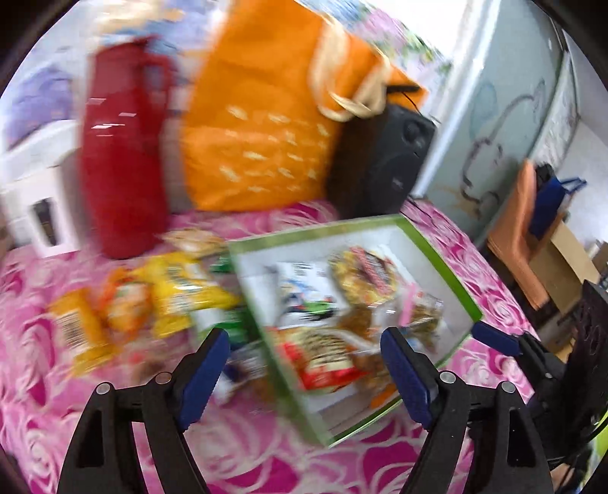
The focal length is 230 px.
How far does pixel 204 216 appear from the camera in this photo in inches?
13.66

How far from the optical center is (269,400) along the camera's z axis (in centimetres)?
19.9

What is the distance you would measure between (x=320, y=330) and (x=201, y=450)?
164 millimetres

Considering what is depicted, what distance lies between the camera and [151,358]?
0.616ft

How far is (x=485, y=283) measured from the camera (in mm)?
426

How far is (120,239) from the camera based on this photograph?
24.8cm

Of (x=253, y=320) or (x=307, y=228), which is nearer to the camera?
(x=253, y=320)

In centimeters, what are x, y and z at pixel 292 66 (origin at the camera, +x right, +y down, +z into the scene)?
(-1.7, -25.6, 21.9)

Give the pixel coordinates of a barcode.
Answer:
(78,331)

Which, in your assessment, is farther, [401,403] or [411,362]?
[401,403]

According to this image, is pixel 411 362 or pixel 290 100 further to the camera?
pixel 290 100

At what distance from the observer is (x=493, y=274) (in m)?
0.461

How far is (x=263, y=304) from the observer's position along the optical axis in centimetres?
27.0

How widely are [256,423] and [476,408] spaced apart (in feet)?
0.626

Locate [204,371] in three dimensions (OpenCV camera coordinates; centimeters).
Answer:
(-4.0, 4.2, 8.1)

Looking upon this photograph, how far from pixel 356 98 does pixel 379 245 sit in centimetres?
25.1

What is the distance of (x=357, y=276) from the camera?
0.979 feet

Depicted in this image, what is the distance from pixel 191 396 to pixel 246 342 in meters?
0.135
